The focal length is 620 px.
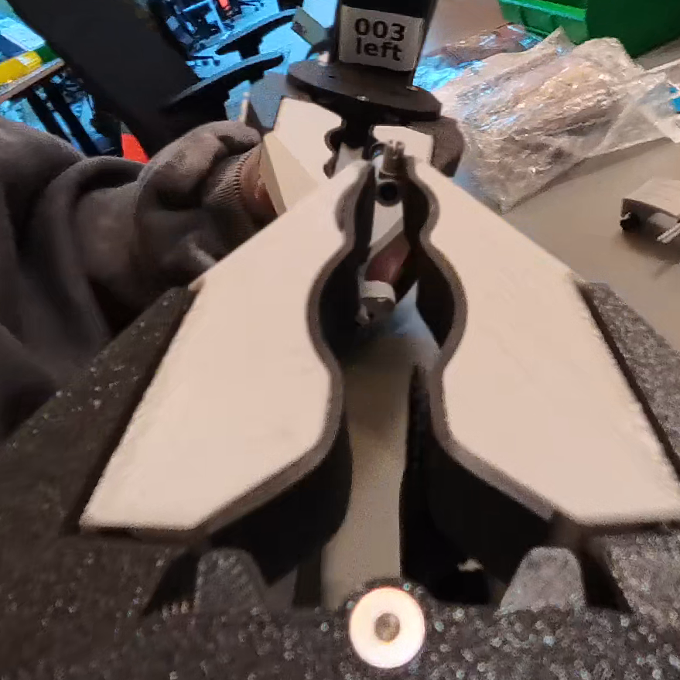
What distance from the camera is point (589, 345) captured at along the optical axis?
83 millimetres

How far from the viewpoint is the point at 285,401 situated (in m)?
0.080

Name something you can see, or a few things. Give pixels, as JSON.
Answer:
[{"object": "small black-tipped pin", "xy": [387, 188]}]

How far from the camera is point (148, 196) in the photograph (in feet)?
1.175

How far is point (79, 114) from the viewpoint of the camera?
4.271 meters

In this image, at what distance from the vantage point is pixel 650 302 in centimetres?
27.3

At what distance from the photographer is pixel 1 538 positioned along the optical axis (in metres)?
0.070

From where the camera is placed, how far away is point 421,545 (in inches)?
9.22

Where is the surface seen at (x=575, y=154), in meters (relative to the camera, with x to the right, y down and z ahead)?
(0.150, -0.119, 0.370)

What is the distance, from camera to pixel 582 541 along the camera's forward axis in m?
0.065

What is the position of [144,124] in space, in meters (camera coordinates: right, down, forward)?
(-0.381, -0.428, 1.199)

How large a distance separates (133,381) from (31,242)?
1.172 feet
